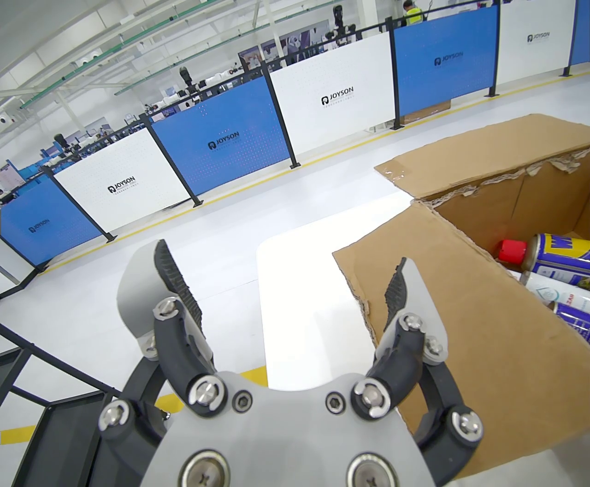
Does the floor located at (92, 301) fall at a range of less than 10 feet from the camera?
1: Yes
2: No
1

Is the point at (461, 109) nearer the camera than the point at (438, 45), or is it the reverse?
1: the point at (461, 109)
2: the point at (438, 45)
2

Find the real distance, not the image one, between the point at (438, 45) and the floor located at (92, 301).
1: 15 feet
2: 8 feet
1

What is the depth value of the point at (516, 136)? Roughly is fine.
1 foot

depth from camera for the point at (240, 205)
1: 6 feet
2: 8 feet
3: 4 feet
2

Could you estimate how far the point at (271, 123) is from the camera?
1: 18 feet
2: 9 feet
2

